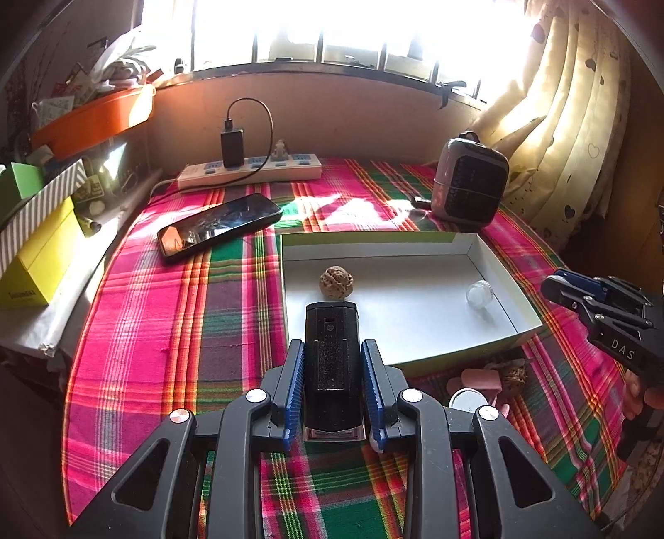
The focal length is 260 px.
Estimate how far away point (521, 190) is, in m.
0.615
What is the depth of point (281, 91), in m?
0.422
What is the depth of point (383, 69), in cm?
41.4
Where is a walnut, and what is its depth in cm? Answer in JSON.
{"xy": [335, 283], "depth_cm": 21.6}
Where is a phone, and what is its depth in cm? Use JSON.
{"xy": [243, 216], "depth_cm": 30.1}
